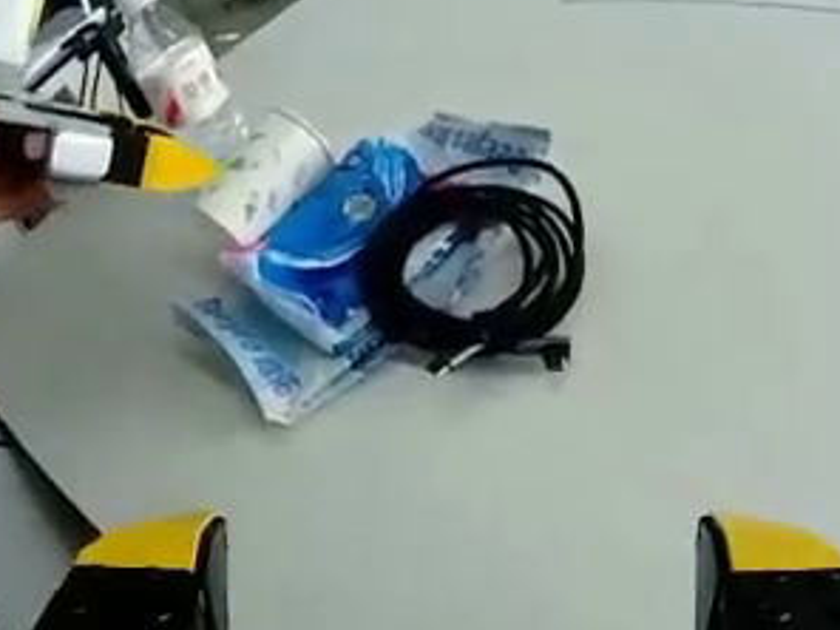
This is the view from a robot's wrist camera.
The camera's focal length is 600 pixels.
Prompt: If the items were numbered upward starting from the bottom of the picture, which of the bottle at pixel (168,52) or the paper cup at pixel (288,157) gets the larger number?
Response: the bottle

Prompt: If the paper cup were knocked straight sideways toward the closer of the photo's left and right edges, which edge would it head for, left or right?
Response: left

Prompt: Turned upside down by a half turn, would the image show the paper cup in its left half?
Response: no

